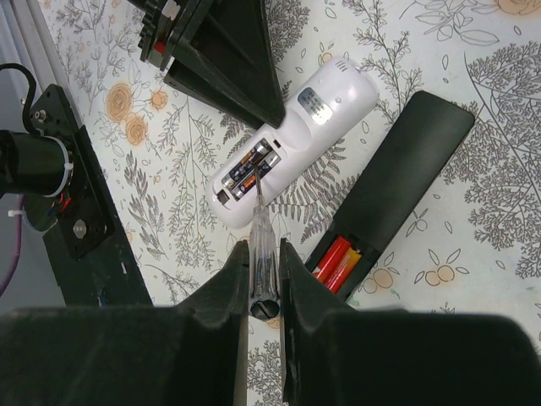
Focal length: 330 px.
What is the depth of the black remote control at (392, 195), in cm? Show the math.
Actual size ≈ 3.7 cm
Edges: (361, 174), (412, 210)
Apparent size = √((412 - 361)² + (210 - 174)²) = 62 px
Distance from the camera = focal length · actual size / apparent size = 330 · 3.7 / 62 = 19.7 cm
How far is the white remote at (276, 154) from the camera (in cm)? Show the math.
Actual size ≈ 14.0 cm
Edges: (216, 213), (362, 73)
Apparent size = √((362 - 216)² + (213 - 73)²) = 202 px
Distance from the camera = focal length · actual size / apparent size = 330 · 14.0 / 202 = 22.9 cm
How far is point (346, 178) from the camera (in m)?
0.23
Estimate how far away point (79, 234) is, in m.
0.34
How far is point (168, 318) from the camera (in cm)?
3.4
